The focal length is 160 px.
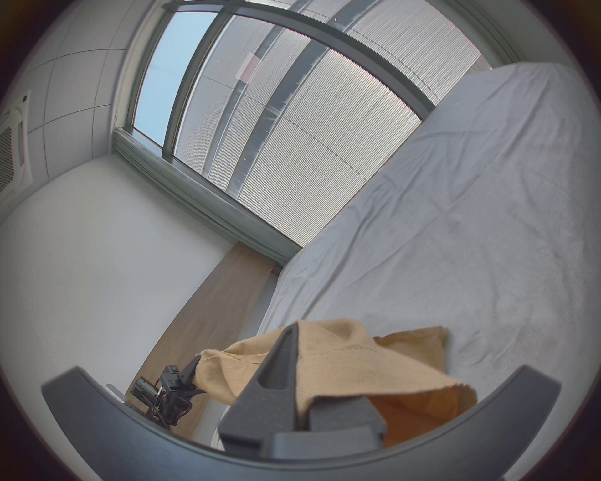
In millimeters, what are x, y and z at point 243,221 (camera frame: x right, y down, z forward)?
(-459, -158, 1273)

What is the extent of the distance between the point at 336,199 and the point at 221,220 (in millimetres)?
957

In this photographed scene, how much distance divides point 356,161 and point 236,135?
91.5 centimetres

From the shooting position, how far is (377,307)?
1.100 feet

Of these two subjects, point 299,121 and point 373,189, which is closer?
point 373,189

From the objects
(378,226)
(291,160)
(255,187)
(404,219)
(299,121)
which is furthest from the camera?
(255,187)

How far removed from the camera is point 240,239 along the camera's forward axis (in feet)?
4.501

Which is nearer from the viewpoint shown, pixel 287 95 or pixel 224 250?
pixel 287 95

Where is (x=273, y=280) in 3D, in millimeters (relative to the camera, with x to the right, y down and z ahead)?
(-229, 339, 1357)

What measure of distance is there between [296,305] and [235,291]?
1.942 feet

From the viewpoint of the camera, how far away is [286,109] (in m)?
0.915

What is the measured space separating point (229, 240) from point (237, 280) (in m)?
0.444

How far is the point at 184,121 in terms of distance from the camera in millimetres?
1061

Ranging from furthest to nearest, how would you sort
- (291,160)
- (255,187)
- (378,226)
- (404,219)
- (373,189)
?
(255,187)
(291,160)
(373,189)
(378,226)
(404,219)

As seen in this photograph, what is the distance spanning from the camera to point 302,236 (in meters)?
1.399

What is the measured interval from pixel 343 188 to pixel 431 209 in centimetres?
83.0

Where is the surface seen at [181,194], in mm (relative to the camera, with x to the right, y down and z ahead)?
(-1059, -412, 1214)

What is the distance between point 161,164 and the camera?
110.1 cm

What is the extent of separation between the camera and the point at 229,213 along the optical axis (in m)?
1.247

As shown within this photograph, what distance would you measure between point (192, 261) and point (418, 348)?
137.7 cm

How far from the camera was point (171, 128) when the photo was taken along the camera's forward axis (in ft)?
3.453

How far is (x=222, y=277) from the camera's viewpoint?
1.116 m

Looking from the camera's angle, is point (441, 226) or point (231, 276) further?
point (231, 276)
